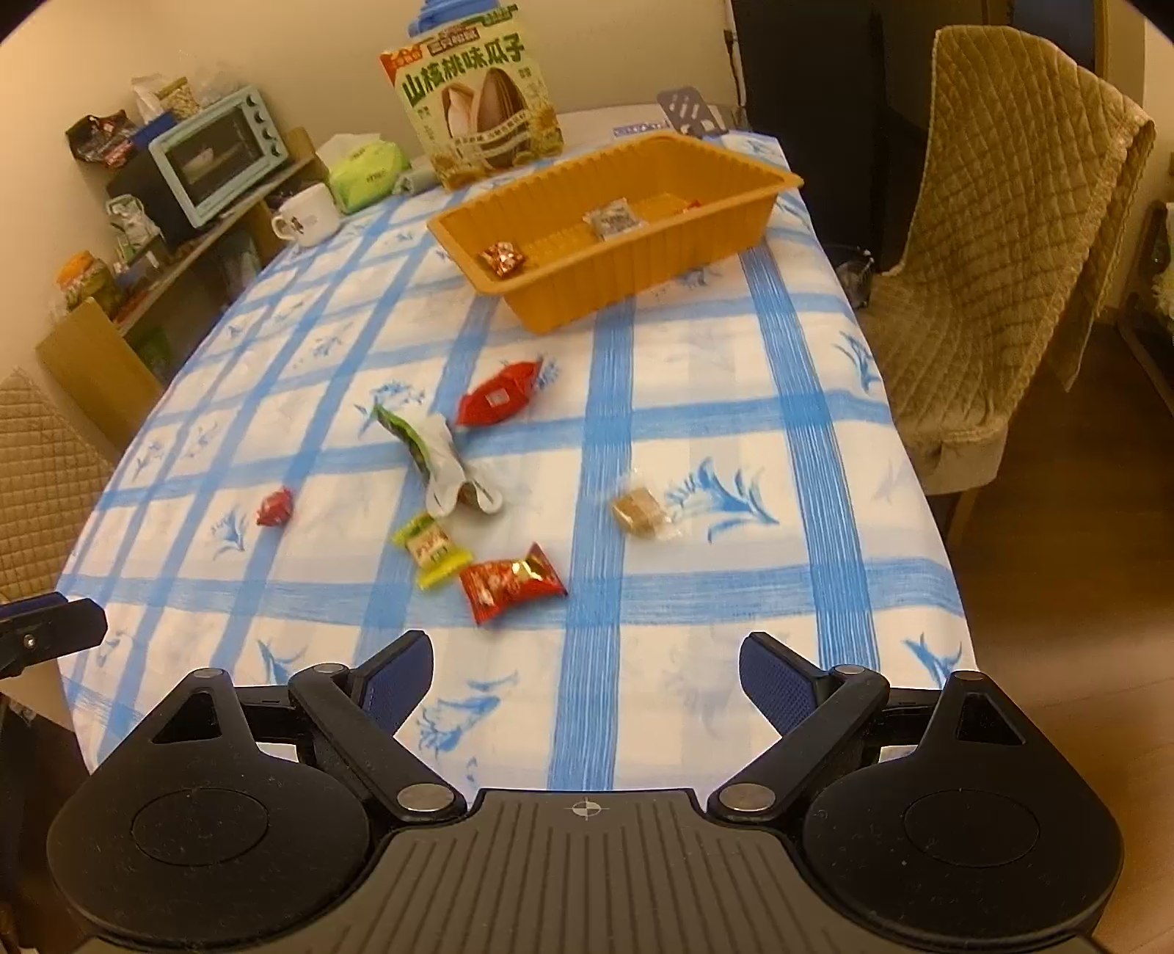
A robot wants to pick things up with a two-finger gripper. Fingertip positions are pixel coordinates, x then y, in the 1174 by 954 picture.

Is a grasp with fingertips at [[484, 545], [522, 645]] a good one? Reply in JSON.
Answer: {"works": true}

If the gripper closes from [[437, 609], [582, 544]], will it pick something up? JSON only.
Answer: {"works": true}

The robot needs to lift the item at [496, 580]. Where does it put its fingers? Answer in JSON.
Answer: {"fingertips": [[501, 552], [528, 627]]}

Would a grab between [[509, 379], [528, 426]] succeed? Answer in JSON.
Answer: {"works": true}

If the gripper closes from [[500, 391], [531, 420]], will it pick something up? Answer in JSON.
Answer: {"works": true}

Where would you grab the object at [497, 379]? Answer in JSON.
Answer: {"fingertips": [[453, 434], [553, 375]]}

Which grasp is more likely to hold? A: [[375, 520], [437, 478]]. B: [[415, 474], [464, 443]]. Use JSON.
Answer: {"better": "B", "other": "finger_hits_object"}

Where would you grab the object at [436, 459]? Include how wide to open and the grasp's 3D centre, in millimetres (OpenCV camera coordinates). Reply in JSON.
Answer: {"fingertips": [[410, 484], [473, 443]], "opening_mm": 47, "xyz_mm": [-91, -28, 335]}

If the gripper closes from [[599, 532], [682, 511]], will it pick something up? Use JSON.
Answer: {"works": true}

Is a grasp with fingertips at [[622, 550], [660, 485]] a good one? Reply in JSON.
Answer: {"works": true}

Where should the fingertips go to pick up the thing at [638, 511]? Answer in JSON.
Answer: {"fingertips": [[603, 536], [671, 494]]}

